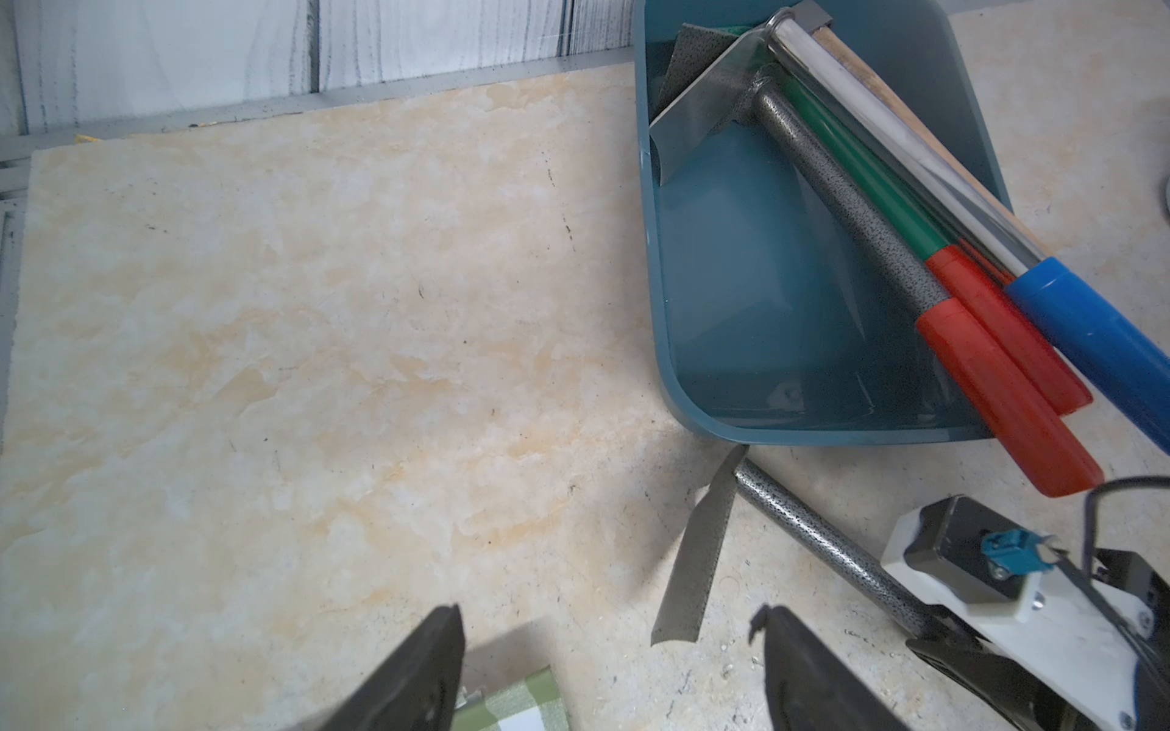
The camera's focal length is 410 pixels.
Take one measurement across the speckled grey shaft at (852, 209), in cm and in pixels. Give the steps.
Physical size ≈ 18.7 cm
Edge pixels: (756, 92), (932, 306)
Size in pixels = √((932 - 756)² + (306 - 92)²) = 277 px
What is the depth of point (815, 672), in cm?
7.0
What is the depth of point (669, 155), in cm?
31.4
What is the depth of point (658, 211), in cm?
33.5
